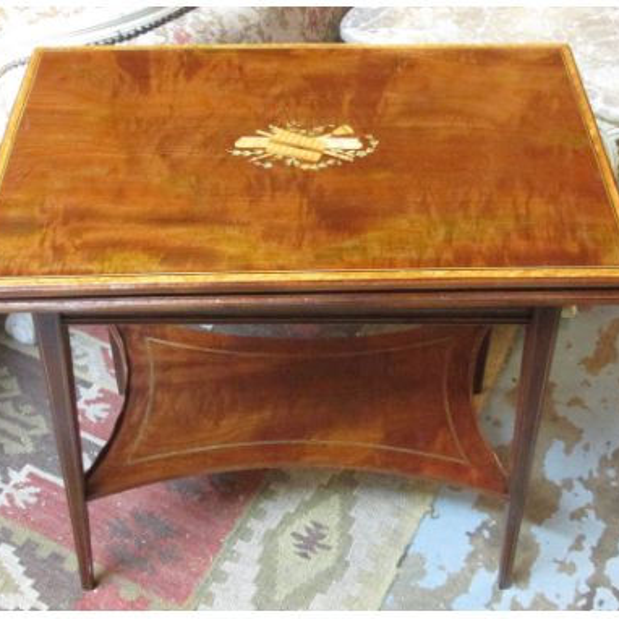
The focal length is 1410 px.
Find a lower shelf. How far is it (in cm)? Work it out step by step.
Position in the image: (297, 405)
Endpoints: (122, 412), (472, 405)
Apparent span = sqrt((472 - 122)**2 + (412 - 405)**2) = 350 px
Physical span ~ 45.7 cm
Distance = focal length * physical span / apparent span = 1410 * 45.7 / 350 = 184.1 cm
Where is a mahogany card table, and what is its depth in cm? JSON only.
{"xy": [302, 245], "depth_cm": 144.9}
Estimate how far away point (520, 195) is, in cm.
150.8
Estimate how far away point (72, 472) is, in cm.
163.9
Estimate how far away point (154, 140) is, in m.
1.583
